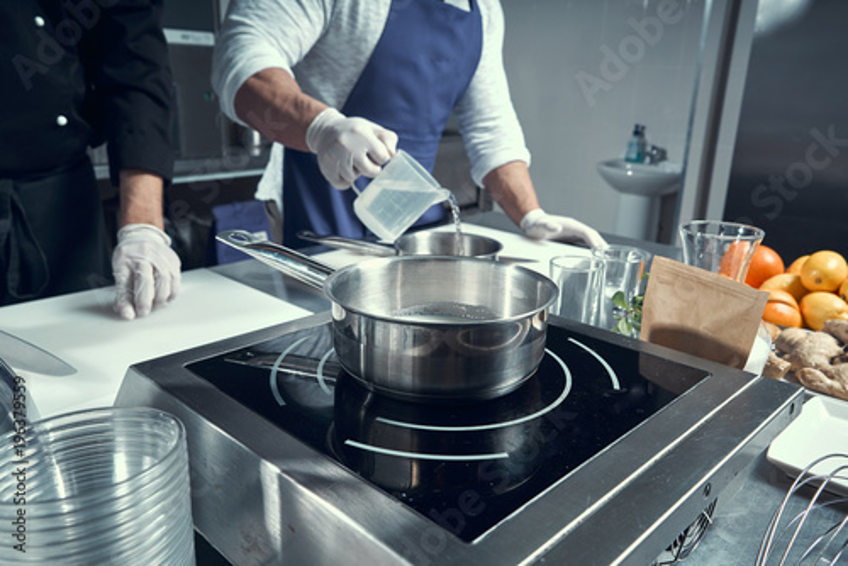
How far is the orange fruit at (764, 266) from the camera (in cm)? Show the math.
Endpoints: (770, 247), (755, 288)
True span ≈ 7.7 cm
Span in the image = sqrt((770 - 755)^2 + (288 - 247)^2) = 44 px
Focal length ≈ 620 px
Distance from the camera = focal length * true span / span in the image = 620 * 7.7 / 44 = 108.5 cm
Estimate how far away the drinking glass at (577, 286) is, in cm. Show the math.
Endpoints: (579, 255), (580, 322)
True span ≈ 8.9 cm
Span in the image = sqrt((580 - 579)^2 + (322 - 255)^2) = 67 px
Distance from the camera = focal length * true span / span in the image = 620 * 8.9 / 67 = 82.4 cm
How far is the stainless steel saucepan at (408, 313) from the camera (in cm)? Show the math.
Endpoints: (220, 241), (553, 281)
True span ≈ 26.8 cm
Span in the image = sqrt((553 - 220)^2 + (281 - 241)^2) = 335 px
Distance from the camera = focal length * true span / span in the image = 620 * 26.8 / 335 = 49.6 cm
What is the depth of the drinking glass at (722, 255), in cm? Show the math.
Endpoints: (679, 228), (754, 254)
True span ≈ 10.3 cm
Span in the image = sqrt((754 - 679)^2 + (254 - 228)^2) = 79 px
Distance from the camera = focal length * true span / span in the image = 620 * 10.3 / 79 = 80.8 cm
